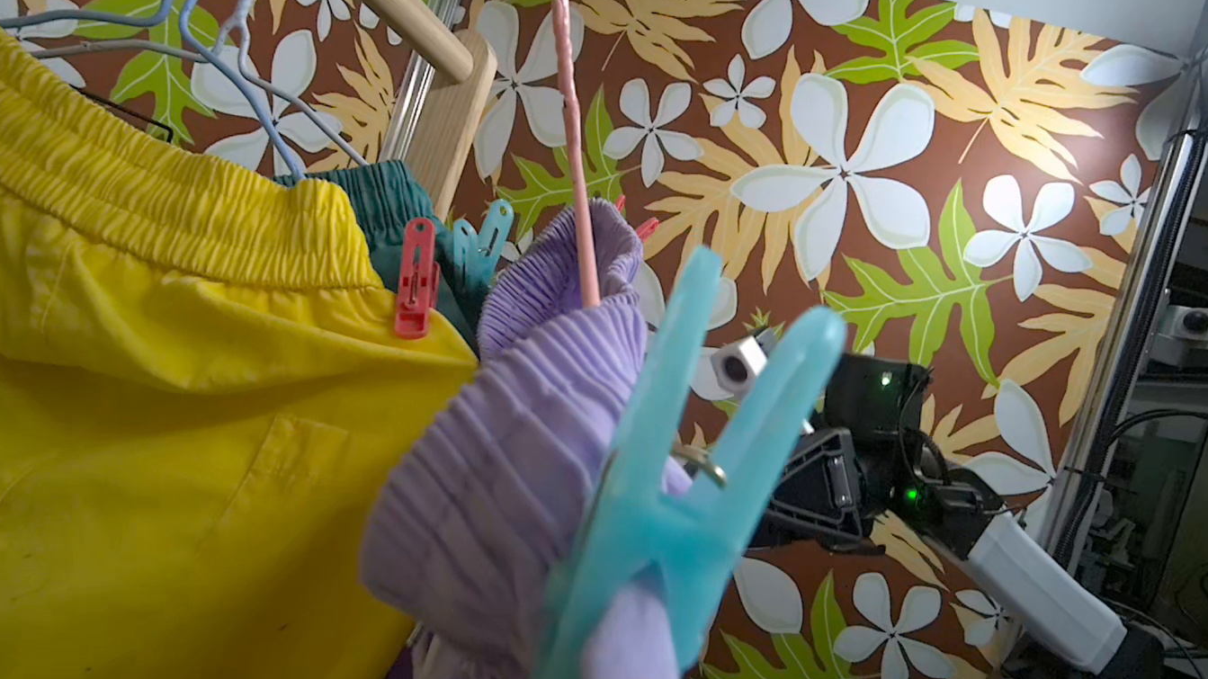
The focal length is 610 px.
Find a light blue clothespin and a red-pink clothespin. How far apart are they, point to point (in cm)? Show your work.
Light blue clothespin: at (473, 246), depth: about 27.7 cm
Red-pink clothespin: at (419, 269), depth: about 25.4 cm
Difference in the image plane: about 2.1 cm
Depth difference = 27.7 - 25.4 = 2.3 cm
Straight-line distance = sqrt(difference in the image plane^2 + depth difference^2) = sqrt(2.1^2 + 2.3^2) = 3.1 cm
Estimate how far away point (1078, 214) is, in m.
0.760
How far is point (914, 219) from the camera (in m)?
0.796
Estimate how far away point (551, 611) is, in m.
0.079
